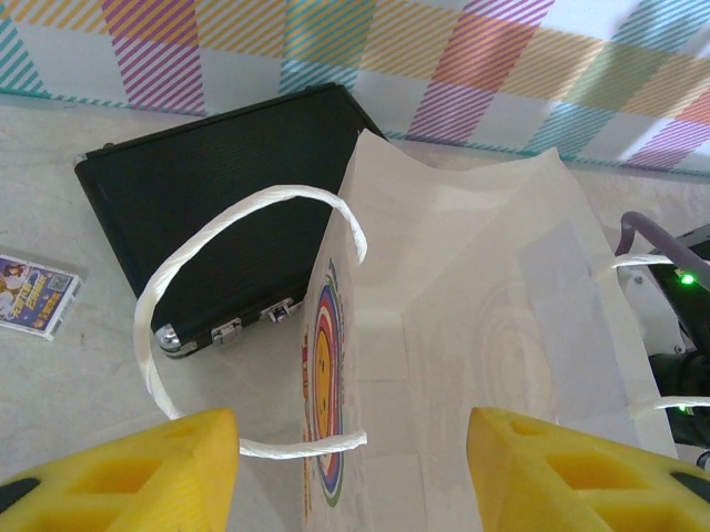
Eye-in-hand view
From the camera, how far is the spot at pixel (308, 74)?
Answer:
49.9 cm
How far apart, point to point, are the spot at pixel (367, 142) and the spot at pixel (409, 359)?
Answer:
28.9 cm
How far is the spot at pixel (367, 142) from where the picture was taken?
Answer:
20.4 cm
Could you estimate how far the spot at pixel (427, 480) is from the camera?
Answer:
39.7 cm
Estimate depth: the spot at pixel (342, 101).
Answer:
49.1 cm
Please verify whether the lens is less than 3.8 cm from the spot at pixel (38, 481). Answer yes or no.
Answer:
no
